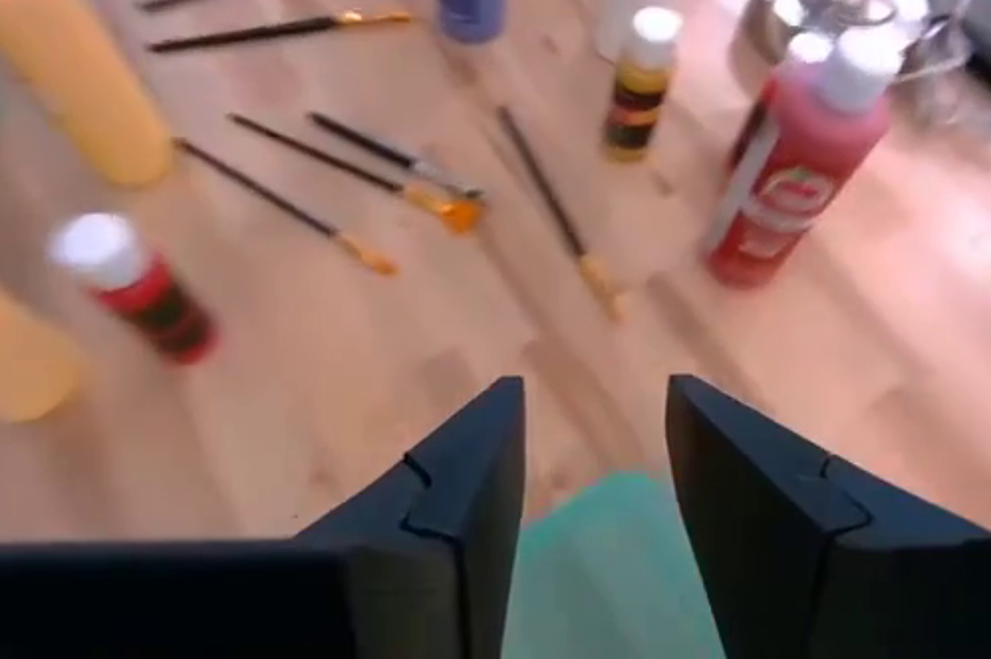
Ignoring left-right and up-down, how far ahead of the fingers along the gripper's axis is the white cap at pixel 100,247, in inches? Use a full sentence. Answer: In the pointing direction, the distance still to close between the jaws and the white cap at pixel 100,247 is 6.2 inches.
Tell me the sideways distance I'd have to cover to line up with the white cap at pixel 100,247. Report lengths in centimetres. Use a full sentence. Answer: For the fingers to line up with the white cap at pixel 100,247, the hand should shift 19.5 centimetres left.
